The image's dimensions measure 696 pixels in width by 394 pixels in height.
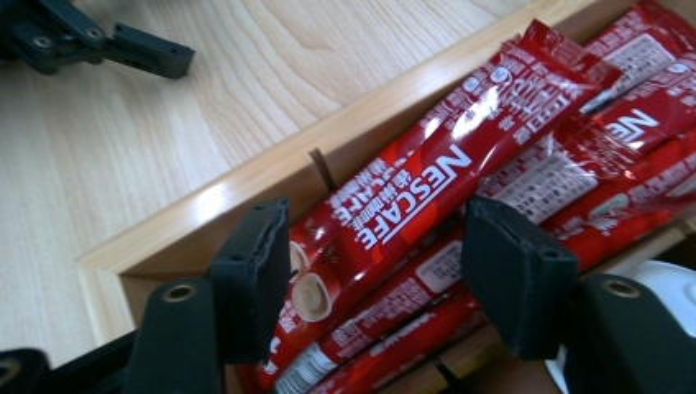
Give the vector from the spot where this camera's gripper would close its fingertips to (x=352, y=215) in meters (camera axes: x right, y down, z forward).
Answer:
(-0.007, -0.001, 0.000)

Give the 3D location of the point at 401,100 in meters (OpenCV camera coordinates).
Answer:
(0.017, -0.029, 0.109)

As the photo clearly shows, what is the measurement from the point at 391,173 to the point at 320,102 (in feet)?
0.351

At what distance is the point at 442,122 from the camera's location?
0.341 ft

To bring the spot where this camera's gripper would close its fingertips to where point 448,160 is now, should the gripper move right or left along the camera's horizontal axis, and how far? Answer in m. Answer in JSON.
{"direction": "right", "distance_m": 0.019}

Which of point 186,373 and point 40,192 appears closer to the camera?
point 186,373

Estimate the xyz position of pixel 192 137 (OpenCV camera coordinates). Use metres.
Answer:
(-0.089, -0.034, 0.205)

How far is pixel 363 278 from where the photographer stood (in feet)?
0.342

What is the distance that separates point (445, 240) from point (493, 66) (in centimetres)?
5.2

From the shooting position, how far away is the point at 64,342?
175mm

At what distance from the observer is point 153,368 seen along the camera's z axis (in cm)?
4.8

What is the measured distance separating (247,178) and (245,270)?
48 mm

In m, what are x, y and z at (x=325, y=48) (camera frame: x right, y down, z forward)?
(-0.013, -0.089, 0.213)

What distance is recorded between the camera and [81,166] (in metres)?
0.208

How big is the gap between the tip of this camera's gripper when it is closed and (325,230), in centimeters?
1.8

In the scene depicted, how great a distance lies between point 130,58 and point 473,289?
208mm

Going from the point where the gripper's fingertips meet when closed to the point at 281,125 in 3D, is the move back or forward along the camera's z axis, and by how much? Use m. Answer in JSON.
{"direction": "forward", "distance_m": 0.087}

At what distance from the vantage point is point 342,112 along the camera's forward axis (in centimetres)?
11.1

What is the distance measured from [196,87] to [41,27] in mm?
72

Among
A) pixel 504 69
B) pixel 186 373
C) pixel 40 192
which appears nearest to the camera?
pixel 186 373

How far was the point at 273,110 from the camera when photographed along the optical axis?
0.203 m

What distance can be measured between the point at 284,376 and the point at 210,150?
13.1cm

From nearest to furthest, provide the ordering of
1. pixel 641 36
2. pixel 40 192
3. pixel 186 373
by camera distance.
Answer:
pixel 186 373 → pixel 641 36 → pixel 40 192

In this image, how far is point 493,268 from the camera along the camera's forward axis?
7.6 cm

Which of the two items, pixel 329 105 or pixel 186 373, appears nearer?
pixel 186 373

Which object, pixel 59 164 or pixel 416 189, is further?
pixel 59 164

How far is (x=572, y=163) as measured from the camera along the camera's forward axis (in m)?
0.093
